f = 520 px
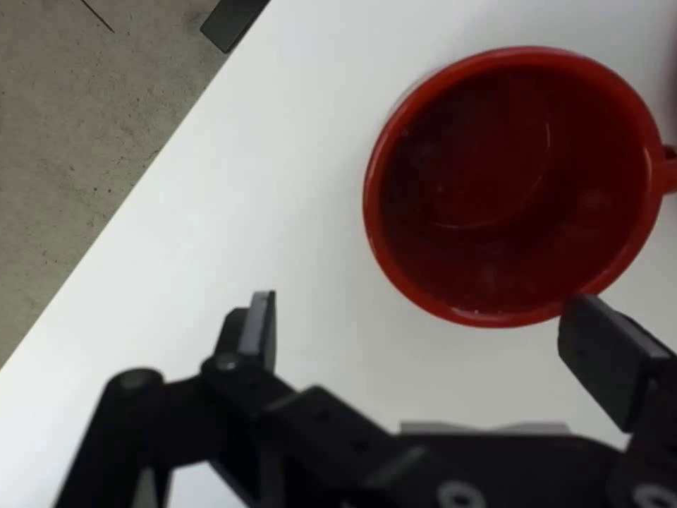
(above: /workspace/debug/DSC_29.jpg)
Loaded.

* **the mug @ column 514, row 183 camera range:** 23.5 centimeters.
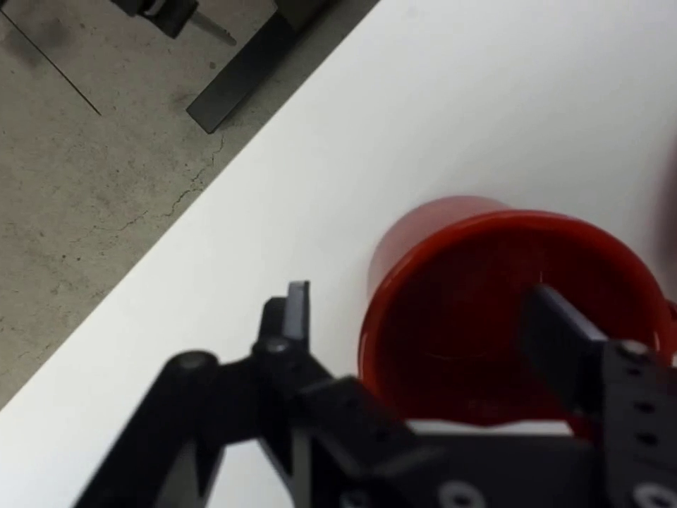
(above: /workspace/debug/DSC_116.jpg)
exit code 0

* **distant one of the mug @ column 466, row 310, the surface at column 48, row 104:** The surface at column 48, row 104.
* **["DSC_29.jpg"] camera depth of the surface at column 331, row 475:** 8.2 centimeters.
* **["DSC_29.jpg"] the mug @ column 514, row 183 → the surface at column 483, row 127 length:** 2.9 centimeters.
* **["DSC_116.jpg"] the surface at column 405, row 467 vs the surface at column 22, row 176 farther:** The surface at column 22, row 176.
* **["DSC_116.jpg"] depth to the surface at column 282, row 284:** 23.7 centimeters.
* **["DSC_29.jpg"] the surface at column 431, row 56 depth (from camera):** 22.6 centimeters.
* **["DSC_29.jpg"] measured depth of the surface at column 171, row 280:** 27.5 centimeters.
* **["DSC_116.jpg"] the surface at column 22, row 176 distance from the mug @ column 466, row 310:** 125.4 centimeters.
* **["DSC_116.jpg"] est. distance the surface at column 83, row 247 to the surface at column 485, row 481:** 129.2 centimeters.
